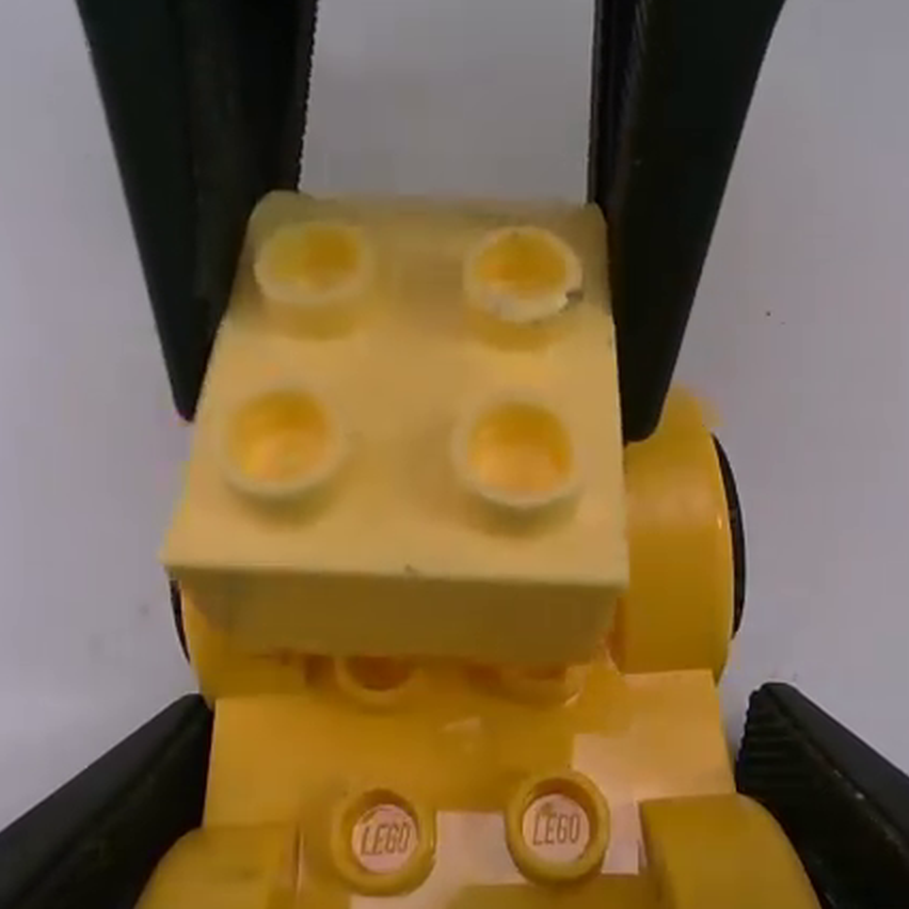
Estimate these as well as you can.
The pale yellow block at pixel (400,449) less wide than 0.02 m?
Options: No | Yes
No
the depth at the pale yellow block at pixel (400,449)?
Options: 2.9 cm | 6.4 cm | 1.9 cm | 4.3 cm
6.4 cm
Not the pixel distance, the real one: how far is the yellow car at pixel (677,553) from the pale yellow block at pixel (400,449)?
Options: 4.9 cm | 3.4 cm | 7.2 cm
3.4 cm
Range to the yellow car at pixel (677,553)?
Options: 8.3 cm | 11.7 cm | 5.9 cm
8.3 cm
